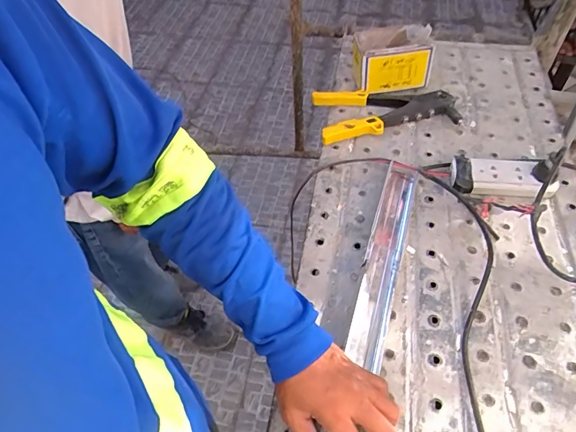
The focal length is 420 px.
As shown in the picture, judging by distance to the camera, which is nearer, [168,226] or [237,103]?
[168,226]

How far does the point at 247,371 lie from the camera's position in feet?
4.447

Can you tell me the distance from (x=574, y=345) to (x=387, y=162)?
13.72 inches

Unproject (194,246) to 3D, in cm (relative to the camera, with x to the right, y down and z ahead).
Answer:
(-8.5, 2.8, 39.0)

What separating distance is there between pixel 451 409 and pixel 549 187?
37.9 centimetres

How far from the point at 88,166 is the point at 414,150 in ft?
1.787

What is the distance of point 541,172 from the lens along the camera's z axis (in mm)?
607

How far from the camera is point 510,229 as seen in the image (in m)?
0.592

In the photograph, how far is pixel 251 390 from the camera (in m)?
1.327

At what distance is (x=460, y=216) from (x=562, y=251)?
0.471 ft

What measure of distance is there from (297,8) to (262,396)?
3.573 feet

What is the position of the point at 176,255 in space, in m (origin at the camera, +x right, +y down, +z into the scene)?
(-0.105, 0.037, 0.405)

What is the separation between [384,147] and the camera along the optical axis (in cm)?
71.2

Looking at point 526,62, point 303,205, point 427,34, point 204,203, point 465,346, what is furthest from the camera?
point 303,205

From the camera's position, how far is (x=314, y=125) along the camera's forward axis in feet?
7.111

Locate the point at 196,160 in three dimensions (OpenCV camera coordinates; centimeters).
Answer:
(-8.3, -5.1, 38.6)

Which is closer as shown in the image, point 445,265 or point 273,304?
point 273,304

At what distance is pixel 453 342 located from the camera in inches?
19.36

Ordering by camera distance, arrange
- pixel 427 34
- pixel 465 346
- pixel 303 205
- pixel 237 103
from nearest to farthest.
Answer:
pixel 465 346, pixel 427 34, pixel 303 205, pixel 237 103

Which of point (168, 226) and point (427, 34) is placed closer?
point (168, 226)

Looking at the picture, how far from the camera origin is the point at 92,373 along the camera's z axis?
0.214 meters

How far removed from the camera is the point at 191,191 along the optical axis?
374 mm

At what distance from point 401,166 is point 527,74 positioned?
42.4cm
